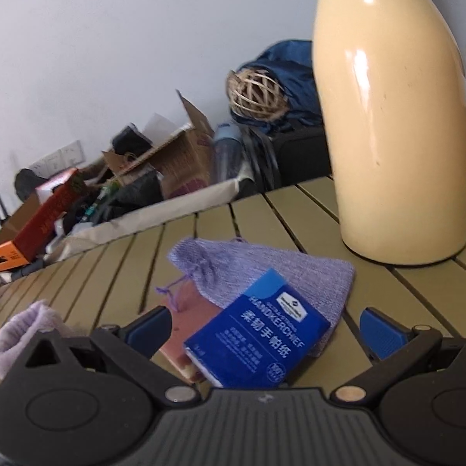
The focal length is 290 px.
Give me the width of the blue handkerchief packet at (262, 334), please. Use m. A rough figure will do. 0.05 m
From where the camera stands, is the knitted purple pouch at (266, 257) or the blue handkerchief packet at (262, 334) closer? the blue handkerchief packet
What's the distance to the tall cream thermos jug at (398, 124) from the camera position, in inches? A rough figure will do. 7 in
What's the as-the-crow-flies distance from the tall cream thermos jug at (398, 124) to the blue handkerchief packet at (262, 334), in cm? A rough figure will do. 17 cm
